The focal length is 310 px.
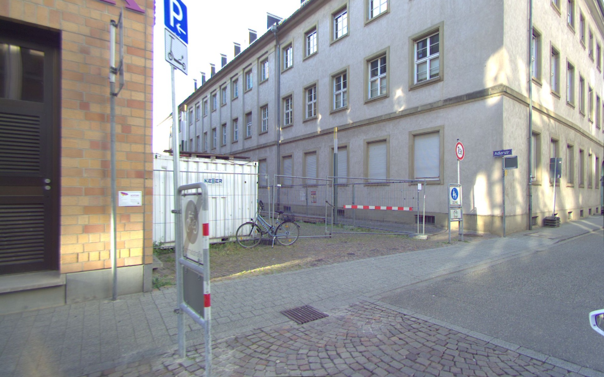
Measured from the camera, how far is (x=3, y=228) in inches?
159

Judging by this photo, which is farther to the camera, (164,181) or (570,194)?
(570,194)

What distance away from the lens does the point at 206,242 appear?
8503 millimetres

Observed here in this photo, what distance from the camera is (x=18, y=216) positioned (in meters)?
4.13

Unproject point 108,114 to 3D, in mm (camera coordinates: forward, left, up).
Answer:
(4304, 2723, 1025)

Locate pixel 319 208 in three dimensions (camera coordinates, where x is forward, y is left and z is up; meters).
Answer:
(19.45, -0.94, -1.06)

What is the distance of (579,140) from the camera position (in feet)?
62.9

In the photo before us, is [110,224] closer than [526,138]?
Yes

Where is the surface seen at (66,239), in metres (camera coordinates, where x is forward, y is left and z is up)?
(4.13, 3.17, -0.62)

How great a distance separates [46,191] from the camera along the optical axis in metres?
4.31

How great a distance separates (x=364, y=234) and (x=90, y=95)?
8.51 m

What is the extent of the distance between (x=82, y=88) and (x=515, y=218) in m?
14.0

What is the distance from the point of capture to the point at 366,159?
16.5m

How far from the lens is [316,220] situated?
1468 cm

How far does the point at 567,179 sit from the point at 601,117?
43.9 ft

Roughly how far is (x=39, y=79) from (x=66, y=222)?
1.96 m

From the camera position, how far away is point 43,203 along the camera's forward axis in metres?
4.28

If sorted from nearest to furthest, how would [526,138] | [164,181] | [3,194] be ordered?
1. [3,194]
2. [164,181]
3. [526,138]

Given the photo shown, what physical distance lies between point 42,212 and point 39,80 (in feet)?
5.79

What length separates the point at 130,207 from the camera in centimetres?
457

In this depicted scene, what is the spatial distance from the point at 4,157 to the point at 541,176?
59.1ft

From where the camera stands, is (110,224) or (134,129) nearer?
(110,224)

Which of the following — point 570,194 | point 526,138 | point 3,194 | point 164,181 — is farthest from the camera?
point 570,194
